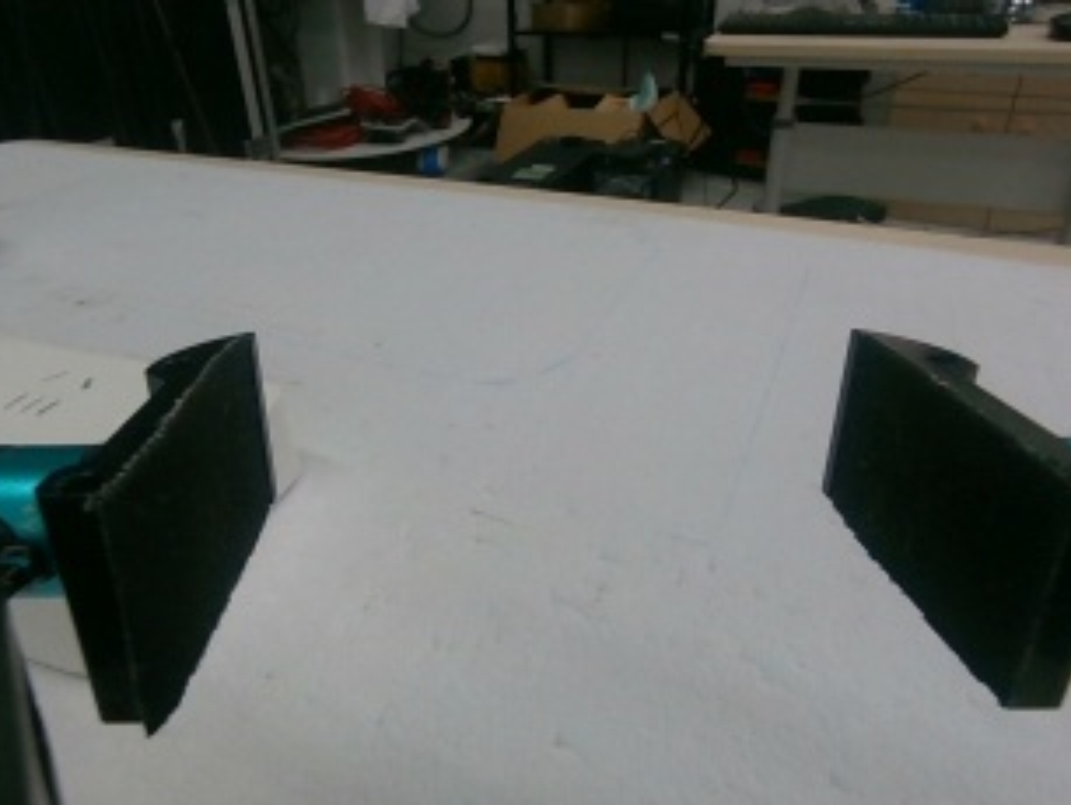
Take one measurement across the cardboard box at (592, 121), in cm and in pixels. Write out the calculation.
True span: about 71.2 cm
Edges: (500, 127), (699, 115)
Span in the image = sqrt((699 - 500)^2 + (127 - 115)^2) = 199 px
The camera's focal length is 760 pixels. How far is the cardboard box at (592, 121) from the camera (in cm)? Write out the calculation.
Distance = focal length * true span / span in the image = 760 * 71.2 / 199 = 271.9 cm
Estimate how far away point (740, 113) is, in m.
2.717
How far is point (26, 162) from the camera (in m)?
0.591
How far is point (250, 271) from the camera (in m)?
0.379
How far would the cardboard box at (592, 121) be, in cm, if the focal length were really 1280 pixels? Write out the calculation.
Distance = focal length * true span / span in the image = 1280 * 71.2 / 199 = 458.0 cm
